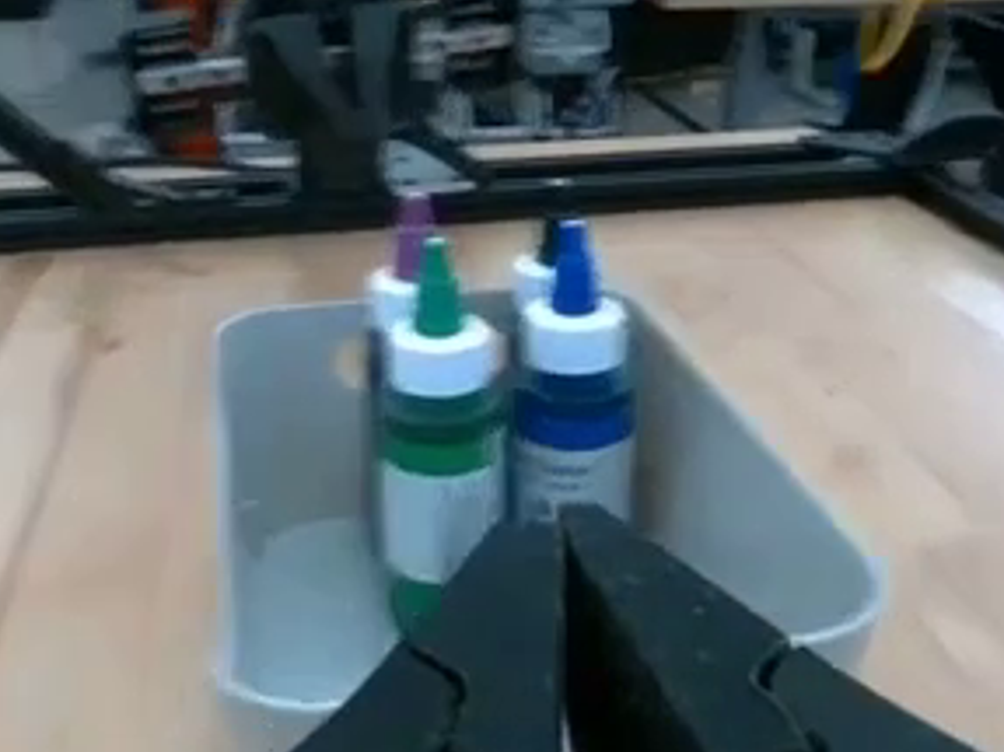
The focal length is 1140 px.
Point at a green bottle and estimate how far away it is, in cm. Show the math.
Location: (446, 348)
Endpoints: (383, 432), (502, 436)
Span in the image = √((502 − 383)² + (436 − 432)²) = 119 px
Actual span ≈ 3.3 cm
Depth = focal length × actual span / span in the image = 1140 × 3.3 / 119 = 31.6 cm
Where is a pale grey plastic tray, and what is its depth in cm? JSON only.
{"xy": [732, 515], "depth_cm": 29.7}
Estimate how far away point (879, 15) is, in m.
2.230
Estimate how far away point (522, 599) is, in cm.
8.2
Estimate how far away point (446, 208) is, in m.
0.697
